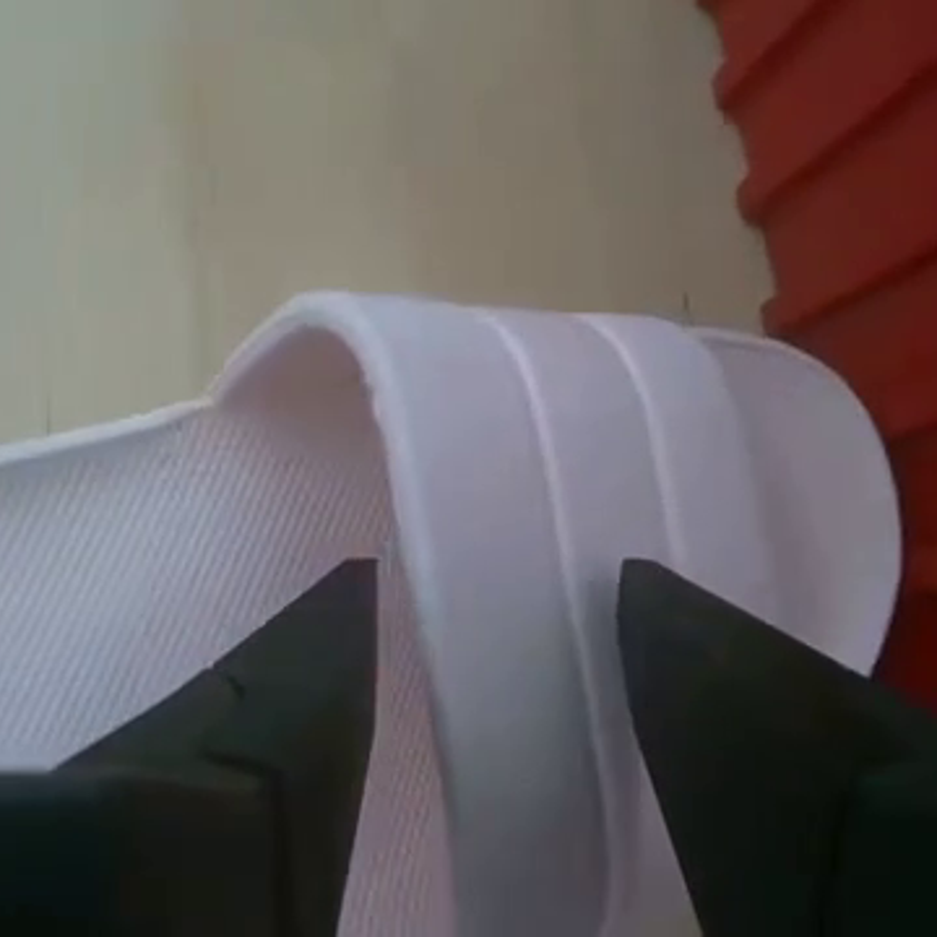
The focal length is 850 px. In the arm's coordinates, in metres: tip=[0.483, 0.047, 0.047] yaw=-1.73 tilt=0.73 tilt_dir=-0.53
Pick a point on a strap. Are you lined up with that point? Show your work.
Strap: pixel (511, 524)
Going straight down, the gripper lands at: (511, 610)
Gap right in the picture ≈ -0.004 m
Gap up in the picture ≈ 0.010 m
Picture right, in the arm's axes = (cos(yaw), sin(yaw)) = (cos(-1.73), sin(-1.73)) = (-0.159, -0.987)
Picture up, in the arm's axes = (-sin(yaw), cos(yaw)) = (0.987, -0.159)
Move = gap right × picture right + gap up × picture up = -0.004 × (-0.159, -0.987) + 0.010 × (0.987, -0.159) = (0.011, 0.002) m
Goal = tip + move = (0.483, 0.047) + (0.011, 0.002) = (0.494, 0.049) m
Distance to move = √(0.011² + 0.002²) = 0.011 m
Lined up (within 0.02 m)? 0.011 < 0.02, so yes
